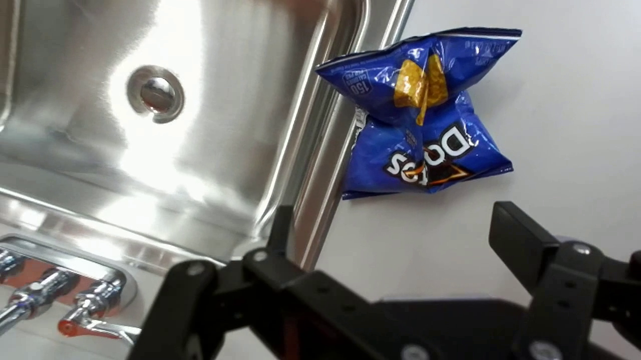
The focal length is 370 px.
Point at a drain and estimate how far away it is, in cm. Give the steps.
Position in the image: (154, 89)
Opposite edges: (130, 78), (181, 107)
Apparent span = sqrt((181 - 130)**2 + (107 - 78)**2) = 59 px
Actual span ~ 6.6 cm
Depth = focal length * actual span / apparent span = 370 * 6.6 / 59 = 41.4 cm
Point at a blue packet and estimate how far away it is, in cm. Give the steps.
Position in the image: (406, 76)
Opposite edges: (414, 37), (433, 106)
Apparent span = sqrt((433 - 414)**2 + (106 - 37)**2) = 72 px
Actual span ~ 5.0 cm
Depth = focal length * actual span / apparent span = 370 * 5.0 / 72 = 25.7 cm
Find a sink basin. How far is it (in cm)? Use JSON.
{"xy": [177, 124], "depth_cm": 43.4}
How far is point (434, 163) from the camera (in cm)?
28.8
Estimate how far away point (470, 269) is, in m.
0.36
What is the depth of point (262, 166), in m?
0.44
